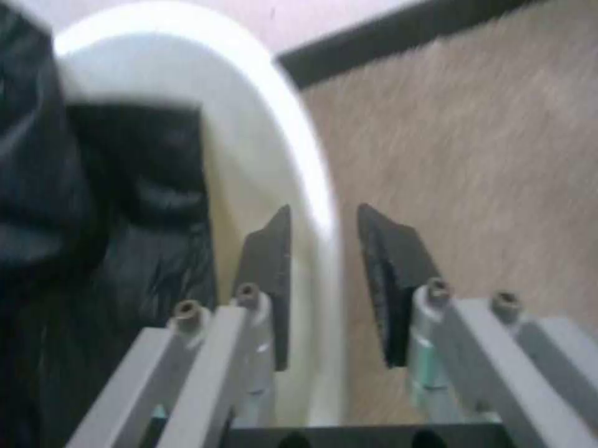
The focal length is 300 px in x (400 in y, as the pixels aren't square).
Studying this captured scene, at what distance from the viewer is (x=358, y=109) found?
0.42 m

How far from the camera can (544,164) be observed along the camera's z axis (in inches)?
14.03

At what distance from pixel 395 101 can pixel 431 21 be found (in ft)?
0.31

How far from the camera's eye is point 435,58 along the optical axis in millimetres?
417

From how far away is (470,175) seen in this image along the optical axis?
36.9 centimetres

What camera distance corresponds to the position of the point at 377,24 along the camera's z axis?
0.40 meters

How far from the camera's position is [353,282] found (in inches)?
14.32

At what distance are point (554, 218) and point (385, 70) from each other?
0.25 m

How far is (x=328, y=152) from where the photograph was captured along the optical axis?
41.1 centimetres

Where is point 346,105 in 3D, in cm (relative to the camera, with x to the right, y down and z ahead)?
(6.5, -12.4, 42.4)

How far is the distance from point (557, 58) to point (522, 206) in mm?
164

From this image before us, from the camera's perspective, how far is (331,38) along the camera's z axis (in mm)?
409

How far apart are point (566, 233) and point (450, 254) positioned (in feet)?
0.41

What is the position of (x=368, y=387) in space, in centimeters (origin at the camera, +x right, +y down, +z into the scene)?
(7.6, 13.7, 33.4)

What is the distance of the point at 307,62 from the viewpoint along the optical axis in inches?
16.75

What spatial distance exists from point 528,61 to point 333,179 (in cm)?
27.9

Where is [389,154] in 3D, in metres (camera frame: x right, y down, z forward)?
(0.117, -0.067, 0.395)

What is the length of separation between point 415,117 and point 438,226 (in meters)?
0.12
